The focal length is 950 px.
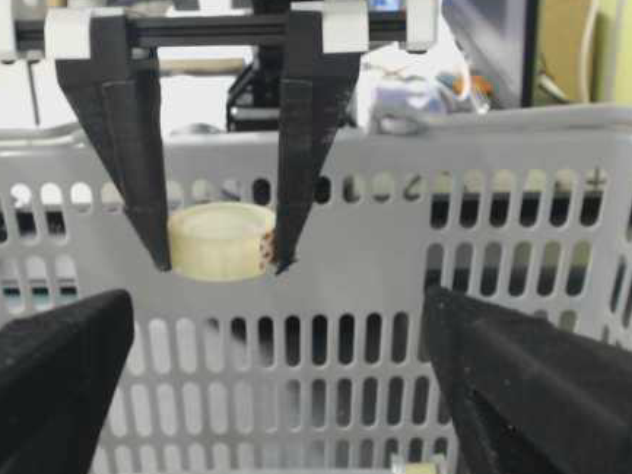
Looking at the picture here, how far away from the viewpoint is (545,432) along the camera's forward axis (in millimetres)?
112

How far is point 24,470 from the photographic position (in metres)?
0.124

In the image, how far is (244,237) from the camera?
0.919 ft

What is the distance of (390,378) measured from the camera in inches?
16.26

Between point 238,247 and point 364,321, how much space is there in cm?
13.0

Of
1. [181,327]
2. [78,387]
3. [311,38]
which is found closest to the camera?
[78,387]

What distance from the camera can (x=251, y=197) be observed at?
380 mm

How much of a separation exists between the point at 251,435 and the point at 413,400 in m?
0.071

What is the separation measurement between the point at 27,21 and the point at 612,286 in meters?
0.256

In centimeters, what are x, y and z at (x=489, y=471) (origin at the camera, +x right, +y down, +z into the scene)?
(2.4, 3.3, 13.2)

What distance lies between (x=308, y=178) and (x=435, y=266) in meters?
0.124

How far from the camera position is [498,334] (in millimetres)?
125

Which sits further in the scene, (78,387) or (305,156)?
(305,156)

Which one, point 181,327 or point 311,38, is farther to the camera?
point 181,327

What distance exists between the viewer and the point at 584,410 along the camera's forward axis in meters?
0.102

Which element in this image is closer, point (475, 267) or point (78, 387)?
point (78, 387)

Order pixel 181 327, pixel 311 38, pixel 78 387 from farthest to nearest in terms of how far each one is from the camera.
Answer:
1. pixel 181 327
2. pixel 311 38
3. pixel 78 387

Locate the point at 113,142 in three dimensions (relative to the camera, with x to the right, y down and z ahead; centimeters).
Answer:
(-5.9, -2.8, 27.5)

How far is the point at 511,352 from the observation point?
0.393 ft

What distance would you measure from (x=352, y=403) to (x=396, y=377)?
0.080ft

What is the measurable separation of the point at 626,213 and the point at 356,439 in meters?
0.148

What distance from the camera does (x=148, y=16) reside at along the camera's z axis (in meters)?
0.279

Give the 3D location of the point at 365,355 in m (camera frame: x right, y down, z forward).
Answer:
(0.020, 0.049, 0.390)
